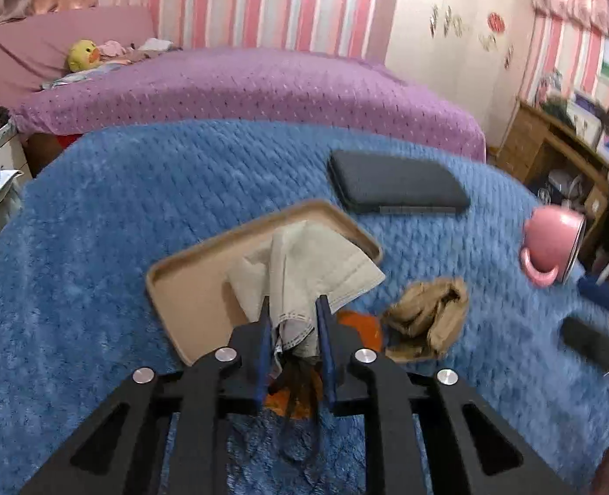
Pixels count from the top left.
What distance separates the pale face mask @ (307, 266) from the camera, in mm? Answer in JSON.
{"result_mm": 132}
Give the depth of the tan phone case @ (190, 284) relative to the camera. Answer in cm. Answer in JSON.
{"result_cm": 14.5}
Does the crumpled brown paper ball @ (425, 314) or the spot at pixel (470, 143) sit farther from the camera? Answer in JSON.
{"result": "spot at pixel (470, 143)"}
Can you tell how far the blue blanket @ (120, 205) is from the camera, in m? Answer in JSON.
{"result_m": 0.177}
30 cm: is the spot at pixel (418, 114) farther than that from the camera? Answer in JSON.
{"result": true}
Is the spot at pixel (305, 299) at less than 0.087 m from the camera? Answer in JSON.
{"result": false}
